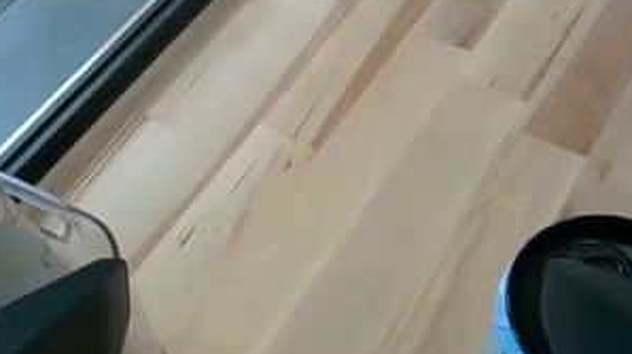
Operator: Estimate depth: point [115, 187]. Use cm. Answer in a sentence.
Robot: The depth of point [115, 187] is 41.0 cm.
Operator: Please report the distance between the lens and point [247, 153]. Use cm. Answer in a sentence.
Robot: The range from the camera to point [247, 153] is 41.3 cm.
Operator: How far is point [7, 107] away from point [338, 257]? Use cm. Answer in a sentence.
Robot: The real-world distance between point [7, 107] and point [338, 257] is approximately 152.1 cm.
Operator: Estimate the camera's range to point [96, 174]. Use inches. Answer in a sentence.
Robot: Measured from the camera, point [96, 174] is 16.4 in away.
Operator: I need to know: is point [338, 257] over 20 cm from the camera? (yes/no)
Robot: yes
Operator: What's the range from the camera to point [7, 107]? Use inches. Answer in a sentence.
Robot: Along the camera's viewing axis, point [7, 107] is 65.3 in out.
